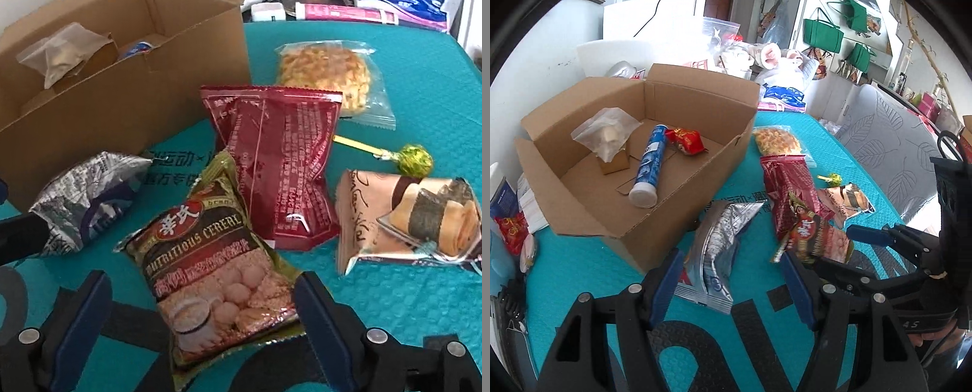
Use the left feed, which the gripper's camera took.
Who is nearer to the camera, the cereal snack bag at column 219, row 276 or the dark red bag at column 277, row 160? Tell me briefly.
Pretty sure it's the cereal snack bag.
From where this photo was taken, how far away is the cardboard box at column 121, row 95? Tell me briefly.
Depth: 185 mm.
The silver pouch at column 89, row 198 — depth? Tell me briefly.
Around 171 mm.
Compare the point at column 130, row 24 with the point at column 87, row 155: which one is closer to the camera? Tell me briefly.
That would be the point at column 87, row 155.
